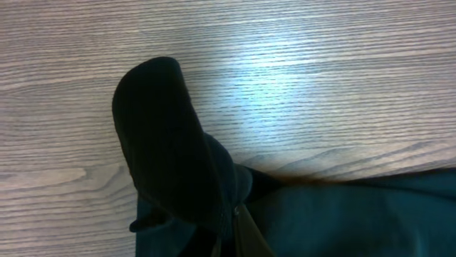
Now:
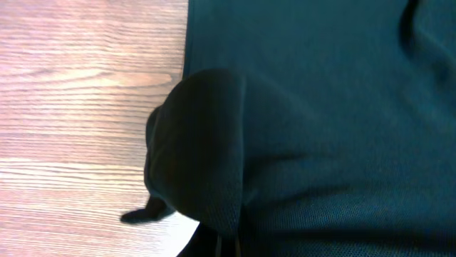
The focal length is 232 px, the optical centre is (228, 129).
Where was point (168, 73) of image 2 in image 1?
[81, 166]
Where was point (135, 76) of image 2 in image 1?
[42, 175]
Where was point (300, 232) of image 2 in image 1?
out of view
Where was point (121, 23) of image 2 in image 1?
[16, 118]
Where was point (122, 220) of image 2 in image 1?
out of view
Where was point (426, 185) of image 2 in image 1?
out of view
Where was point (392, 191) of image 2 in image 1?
out of view
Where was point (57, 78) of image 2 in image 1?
out of view
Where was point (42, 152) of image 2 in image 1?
out of view
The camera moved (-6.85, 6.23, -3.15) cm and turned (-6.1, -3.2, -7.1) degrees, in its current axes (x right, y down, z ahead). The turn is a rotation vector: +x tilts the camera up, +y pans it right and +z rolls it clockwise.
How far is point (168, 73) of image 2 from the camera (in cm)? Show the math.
In image 1: (81, 166)
Lens distortion: small
With the camera's turn undone = (81, 166) rotated by (6.1, 3.2, 7.1) degrees = (98, 123)
Shift in x = 98 - 168 = -70 px
Pixels from centre = 98 - 228 = -130 px
Depth = (focal length * move right - pixels from centre * move ahead) / shift = (232 * (-6.85) - (-130) * (-3.15)) / (-70) = (-1589.2 - 409.5) / (-70) = -1998.7 / (-70) = 28.6 cm
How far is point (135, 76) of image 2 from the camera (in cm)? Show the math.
In image 1: (42, 175)
Lens distortion: small
With the camera's turn undone = (42, 175) rotated by (6.1, 3.2, 7.1) degrees = (62, 127)
Shift in x = 62 - 135 = -73 px
Pixels from centre = 62 - 228 = -166 px
Depth = (focal length * move right - pixels from centre * move ahead) / shift = (232 * (-6.85) - (-166) * (-3.15)) / (-73) = (-1589.2 - 522.9) / (-73) = -2112.1 / (-73) = 28.9 cm
